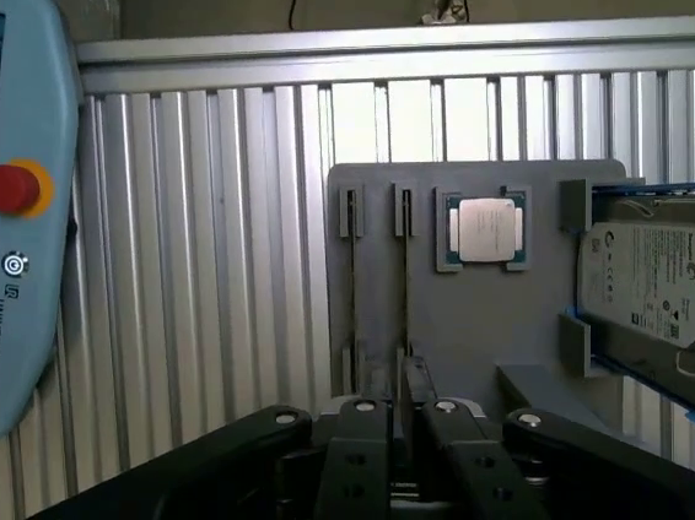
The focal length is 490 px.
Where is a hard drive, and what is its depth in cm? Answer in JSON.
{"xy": [662, 299], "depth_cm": 24.4}
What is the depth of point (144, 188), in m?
0.346
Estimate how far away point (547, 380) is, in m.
0.310
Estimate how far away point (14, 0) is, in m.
0.296
